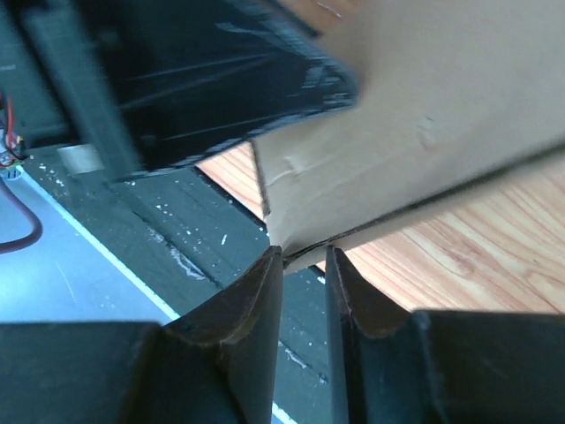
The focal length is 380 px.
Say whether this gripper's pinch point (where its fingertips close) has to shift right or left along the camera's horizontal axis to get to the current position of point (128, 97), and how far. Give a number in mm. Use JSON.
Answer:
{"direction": "left", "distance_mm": 44}

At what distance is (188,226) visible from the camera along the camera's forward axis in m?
0.262

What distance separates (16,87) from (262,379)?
0.318ft

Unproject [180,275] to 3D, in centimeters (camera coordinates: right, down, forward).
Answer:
(-7.4, 4.6, 27.9)

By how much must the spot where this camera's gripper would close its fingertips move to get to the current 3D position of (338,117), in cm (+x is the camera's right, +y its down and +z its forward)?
(2.2, -5.6, 0.7)

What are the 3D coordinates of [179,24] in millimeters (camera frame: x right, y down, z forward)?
(-28, -51, 105)

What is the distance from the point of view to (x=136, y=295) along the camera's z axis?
31.8 cm

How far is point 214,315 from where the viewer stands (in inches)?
3.18

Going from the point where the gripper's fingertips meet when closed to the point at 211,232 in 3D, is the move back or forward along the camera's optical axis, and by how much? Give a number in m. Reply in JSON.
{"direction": "forward", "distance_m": 0.104}

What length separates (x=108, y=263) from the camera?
32.2 centimetres

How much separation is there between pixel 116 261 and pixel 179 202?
98mm

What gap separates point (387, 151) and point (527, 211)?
0.221 ft

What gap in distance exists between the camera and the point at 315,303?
0.758 feet

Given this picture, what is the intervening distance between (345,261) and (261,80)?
6.3cm

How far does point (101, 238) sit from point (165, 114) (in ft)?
0.759

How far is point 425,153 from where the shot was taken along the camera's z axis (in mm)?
145

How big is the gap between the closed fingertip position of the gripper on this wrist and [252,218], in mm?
88

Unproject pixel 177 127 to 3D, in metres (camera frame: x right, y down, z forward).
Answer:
(-0.032, -0.026, 0.119)

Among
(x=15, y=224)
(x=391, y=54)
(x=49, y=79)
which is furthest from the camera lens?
(x=15, y=224)

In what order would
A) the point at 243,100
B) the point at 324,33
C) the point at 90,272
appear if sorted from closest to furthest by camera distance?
the point at 243,100 < the point at 324,33 < the point at 90,272

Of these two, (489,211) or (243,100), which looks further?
(489,211)

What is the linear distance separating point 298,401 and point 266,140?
19.3 centimetres

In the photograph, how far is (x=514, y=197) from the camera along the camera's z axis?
0.157m

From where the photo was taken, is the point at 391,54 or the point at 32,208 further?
the point at 32,208

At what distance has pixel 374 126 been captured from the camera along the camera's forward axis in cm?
15.2

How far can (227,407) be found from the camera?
0.209 feet

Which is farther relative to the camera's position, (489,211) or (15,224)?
(15,224)
